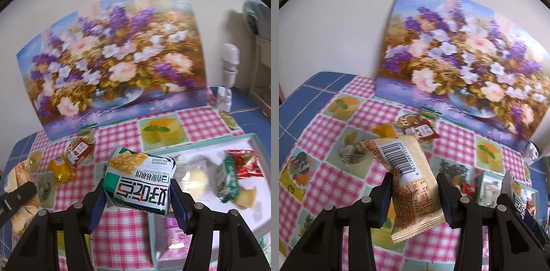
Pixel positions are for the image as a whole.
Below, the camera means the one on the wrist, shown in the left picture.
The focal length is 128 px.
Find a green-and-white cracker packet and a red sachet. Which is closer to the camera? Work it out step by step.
Green-and-white cracker packet: pixel (141, 181), depth ≈ 10.6 cm
Red sachet: pixel (80, 152), depth ≈ 32.0 cm
Comparison: 10.6 < 32.0
Closer: green-and-white cracker packet
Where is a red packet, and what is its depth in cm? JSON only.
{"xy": [245, 165], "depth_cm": 17.9}
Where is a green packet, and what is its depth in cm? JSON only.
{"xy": [228, 181], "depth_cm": 17.4}
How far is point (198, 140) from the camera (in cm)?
28.9
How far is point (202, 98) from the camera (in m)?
0.346
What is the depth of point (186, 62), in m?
0.283
